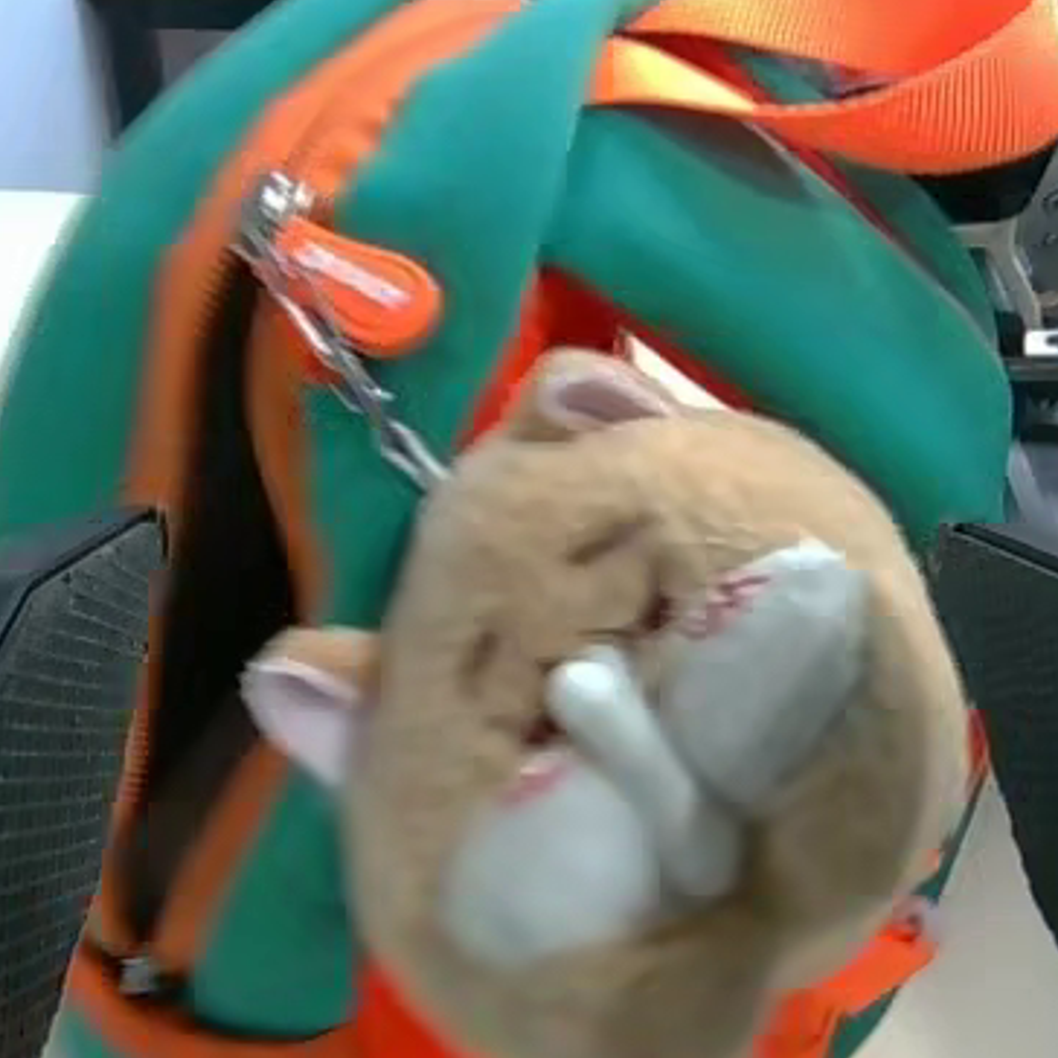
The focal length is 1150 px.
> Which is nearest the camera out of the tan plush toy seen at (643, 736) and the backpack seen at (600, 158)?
the tan plush toy
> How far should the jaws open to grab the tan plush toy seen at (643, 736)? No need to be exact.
approx. 0.07 metres
